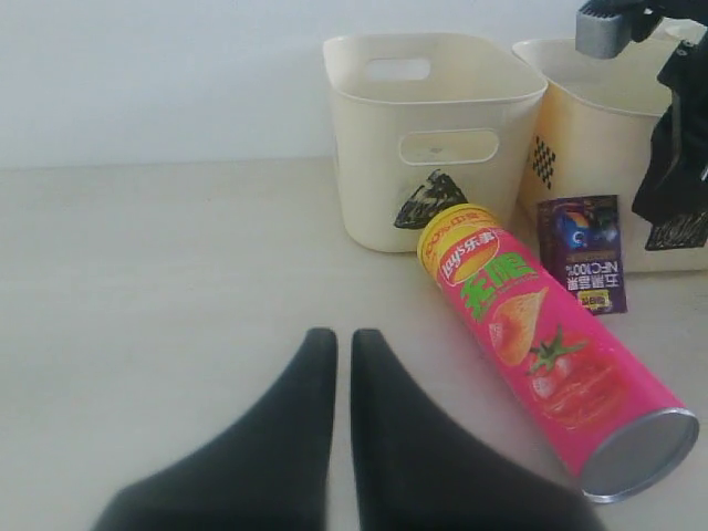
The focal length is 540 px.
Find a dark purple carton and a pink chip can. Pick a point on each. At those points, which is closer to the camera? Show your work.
Dark purple carton: pixel (579, 227), depth ≈ 38.7 cm
Pink chip can: pixel (617, 428), depth ≈ 25.9 cm
Depths: 25.9 < 38.7
Answer: pink chip can
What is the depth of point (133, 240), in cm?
51.8
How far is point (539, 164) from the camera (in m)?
0.51
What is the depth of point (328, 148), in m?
0.68
